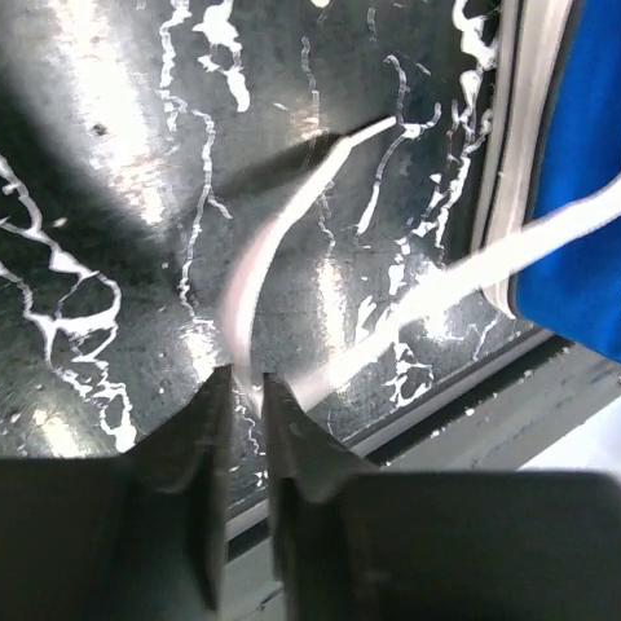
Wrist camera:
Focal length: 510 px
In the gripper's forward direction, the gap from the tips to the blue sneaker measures 76 mm.
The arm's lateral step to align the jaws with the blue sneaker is 99 mm to the right.
